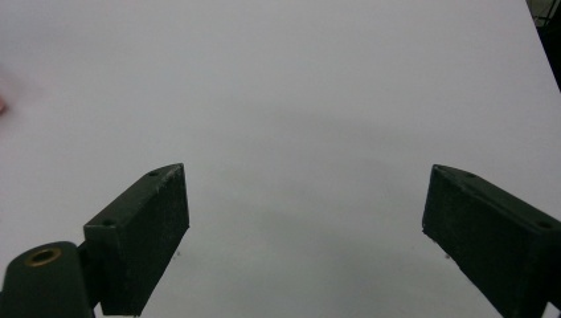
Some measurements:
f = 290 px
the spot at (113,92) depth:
18.2 cm
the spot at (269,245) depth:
13.0 cm
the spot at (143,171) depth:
14.9 cm
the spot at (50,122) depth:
16.7 cm
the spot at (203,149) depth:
15.9 cm
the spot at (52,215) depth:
13.5 cm
